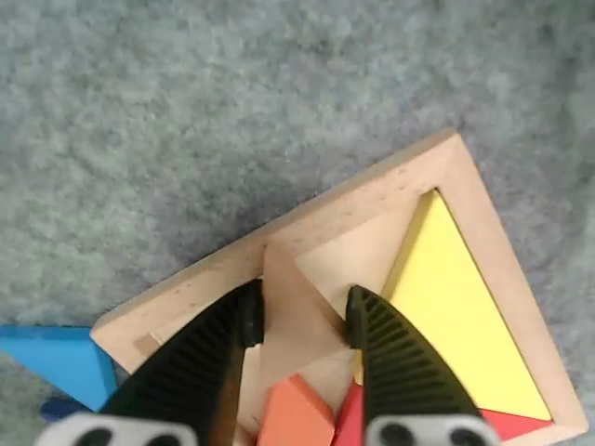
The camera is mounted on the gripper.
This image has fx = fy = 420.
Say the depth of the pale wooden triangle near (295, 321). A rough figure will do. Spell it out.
one hundred twenty-one millimetres

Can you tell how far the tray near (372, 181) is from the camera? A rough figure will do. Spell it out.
one hundred twenty-one millimetres

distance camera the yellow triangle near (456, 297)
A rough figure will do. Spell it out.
one hundred forty-two millimetres

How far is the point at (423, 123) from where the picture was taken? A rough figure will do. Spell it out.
one hundred twenty-two millimetres

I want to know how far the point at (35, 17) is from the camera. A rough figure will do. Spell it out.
ninety-five millimetres

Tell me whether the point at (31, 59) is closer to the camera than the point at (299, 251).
yes

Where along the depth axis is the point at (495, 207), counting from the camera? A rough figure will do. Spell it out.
one hundred thirty-eight millimetres

